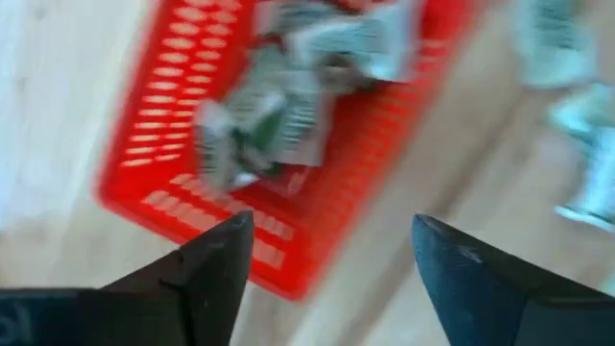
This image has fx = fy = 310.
What's the camera's distance to the red basket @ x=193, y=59? I'd say 159 mm.
How far does the red basket sit to either side of the jaws? 70 mm left, roughly.
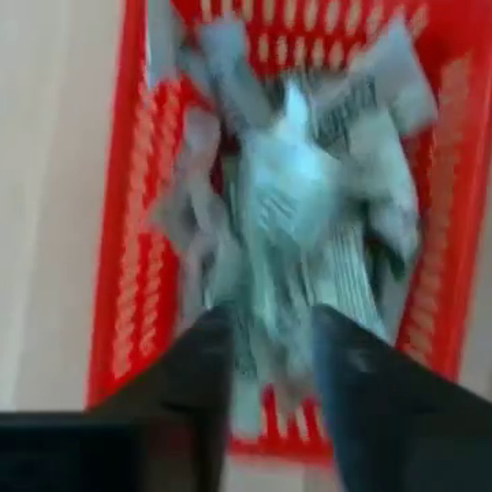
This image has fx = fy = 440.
What's the camera's distance to the red basket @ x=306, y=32? I'd say 144 mm.
How far does the red basket sit to either side of the jaws? 12 mm right, roughly.
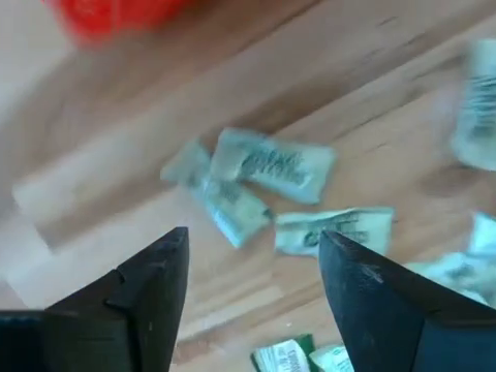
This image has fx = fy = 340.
What's the camera's distance to the small wrapper @ x=286, y=165? I'd say 176 mm.
How far does the small wrapper @ x=286, y=165 sit to either side of the jaws? 20 mm right, roughly.
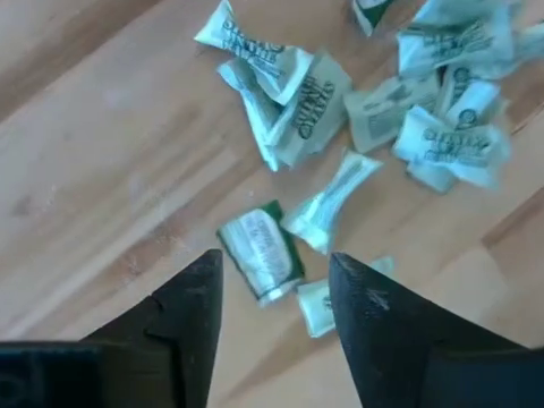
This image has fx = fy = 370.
What's the camera's distance to the green-and-white wrapper @ x=308, y=222? I'd say 202 mm.
How far does the green-and-white wrapper @ x=308, y=222 sit to either side of the jaws? 23 mm right, roughly.
